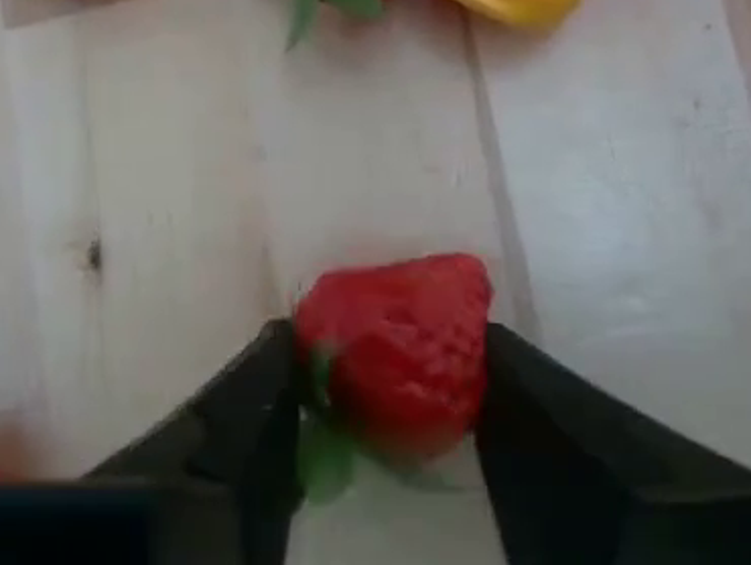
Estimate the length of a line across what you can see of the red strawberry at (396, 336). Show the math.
Actual size ≈ 2.9 cm
Endpoints: (386, 267), (416, 460)
Apparent size = √((416 − 386)² + (460 − 267)²) = 195 px
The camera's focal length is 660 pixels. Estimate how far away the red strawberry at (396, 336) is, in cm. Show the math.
Distance = focal length × actual size ÷ apparent size = 660 × 2.9 ÷ 195 = 9.8 cm
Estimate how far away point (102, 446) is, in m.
0.12
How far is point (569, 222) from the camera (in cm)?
11.5
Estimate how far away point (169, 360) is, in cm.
12.1
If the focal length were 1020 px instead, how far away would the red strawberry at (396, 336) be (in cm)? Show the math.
Distance = focal length × actual size ÷ apparent size = 1020 × 2.9 ÷ 195 = 15.2 cm
